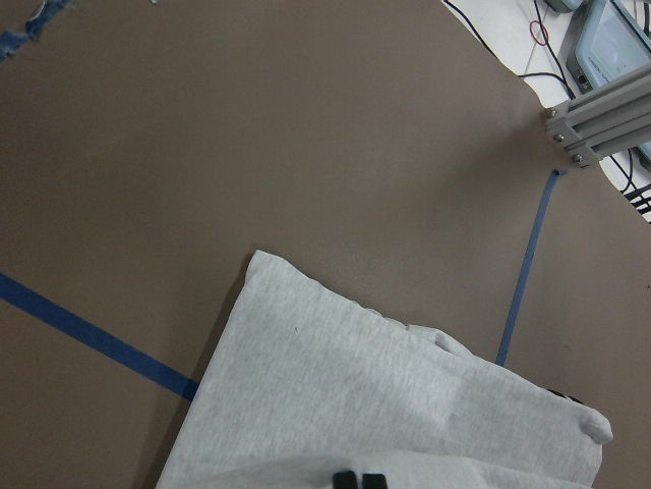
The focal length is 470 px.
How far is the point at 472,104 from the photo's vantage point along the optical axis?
0.44m

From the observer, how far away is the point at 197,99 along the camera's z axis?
0.30m

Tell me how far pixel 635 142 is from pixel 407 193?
0.805 feet

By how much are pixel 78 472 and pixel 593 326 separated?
1.461 ft

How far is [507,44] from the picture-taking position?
0.67m

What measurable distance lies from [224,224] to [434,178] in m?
0.19

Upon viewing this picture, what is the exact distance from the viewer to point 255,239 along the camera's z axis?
0.30 meters

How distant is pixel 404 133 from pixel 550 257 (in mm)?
191

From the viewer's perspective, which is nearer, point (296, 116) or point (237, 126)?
point (237, 126)

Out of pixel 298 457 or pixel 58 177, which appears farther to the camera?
pixel 298 457

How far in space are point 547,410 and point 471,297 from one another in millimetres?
107

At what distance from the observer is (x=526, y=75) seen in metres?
0.68

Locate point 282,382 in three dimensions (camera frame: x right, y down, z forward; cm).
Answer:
(-2.7, 8.3, 29.1)

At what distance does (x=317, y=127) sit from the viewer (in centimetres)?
34.4

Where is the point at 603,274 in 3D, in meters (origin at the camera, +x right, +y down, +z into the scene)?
(0.286, 0.028, 0.486)

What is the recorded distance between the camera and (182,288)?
274 mm

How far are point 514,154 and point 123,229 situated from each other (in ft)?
1.17

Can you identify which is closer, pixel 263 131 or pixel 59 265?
pixel 59 265

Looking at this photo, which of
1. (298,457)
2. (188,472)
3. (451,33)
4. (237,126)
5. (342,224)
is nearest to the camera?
(188,472)

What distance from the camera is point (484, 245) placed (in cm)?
40.6

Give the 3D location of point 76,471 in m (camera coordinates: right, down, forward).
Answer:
(-0.122, 0.110, 0.231)

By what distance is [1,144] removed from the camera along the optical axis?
0.24m

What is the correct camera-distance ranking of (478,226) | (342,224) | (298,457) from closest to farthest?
(298,457), (342,224), (478,226)
